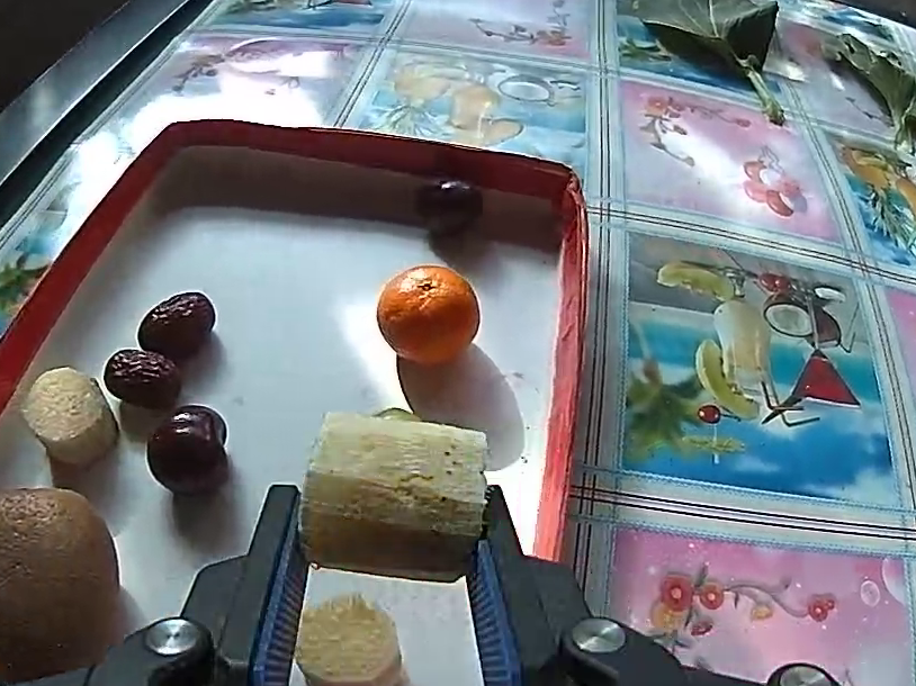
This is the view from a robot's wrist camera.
Q1. If the picture were reflected across its vertical centre line, is the kiwi then to the left or right of the pale sugarcane chunk?
A1. Right.

Q2. Claim one: the mandarin near (429, 313) sits left of the kiwi. Claim two: the mandarin near (429, 313) sits right of the kiwi. Which claim is false, the second claim or the first claim?
A2. The first claim.

Q3. Adding atmospheric haze in post, where far objects fade toward gray, which of the mandarin near (429, 313) or the pale sugarcane chunk would keep more of its original color?
A3. The pale sugarcane chunk.

